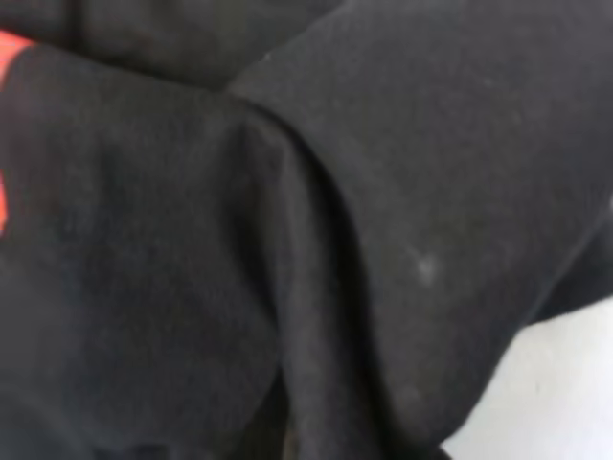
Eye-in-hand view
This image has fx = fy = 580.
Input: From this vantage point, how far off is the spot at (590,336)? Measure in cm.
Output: 14.8
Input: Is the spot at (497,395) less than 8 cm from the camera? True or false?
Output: false
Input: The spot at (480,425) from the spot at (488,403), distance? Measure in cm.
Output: 0.7
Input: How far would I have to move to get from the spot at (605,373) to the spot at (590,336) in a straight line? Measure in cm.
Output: 1.1
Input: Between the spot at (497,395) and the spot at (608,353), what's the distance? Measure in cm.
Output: 3.0
